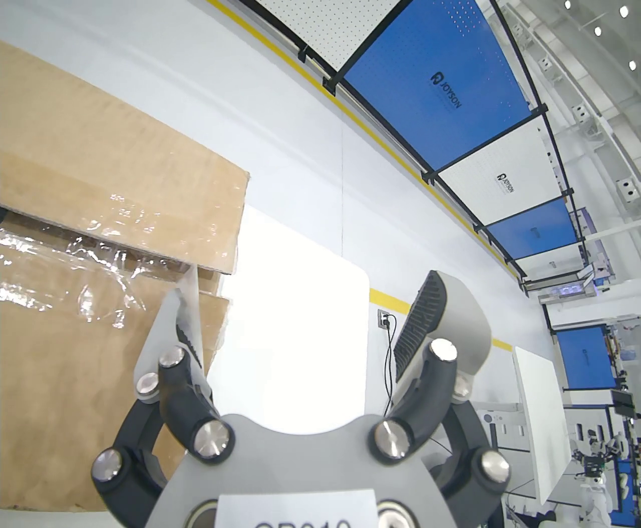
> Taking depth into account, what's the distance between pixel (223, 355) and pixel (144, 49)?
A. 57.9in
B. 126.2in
A
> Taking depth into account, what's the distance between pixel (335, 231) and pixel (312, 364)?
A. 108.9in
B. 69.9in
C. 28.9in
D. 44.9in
D
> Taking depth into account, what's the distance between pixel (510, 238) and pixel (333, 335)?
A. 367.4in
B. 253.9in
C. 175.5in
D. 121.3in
C
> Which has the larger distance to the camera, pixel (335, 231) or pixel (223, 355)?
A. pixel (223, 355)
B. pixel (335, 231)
B
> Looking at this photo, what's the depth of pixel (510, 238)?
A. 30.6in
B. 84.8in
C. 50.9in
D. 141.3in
D
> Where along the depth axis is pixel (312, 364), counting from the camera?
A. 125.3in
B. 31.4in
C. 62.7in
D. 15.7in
D
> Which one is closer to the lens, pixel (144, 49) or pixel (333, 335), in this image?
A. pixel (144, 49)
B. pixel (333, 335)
B
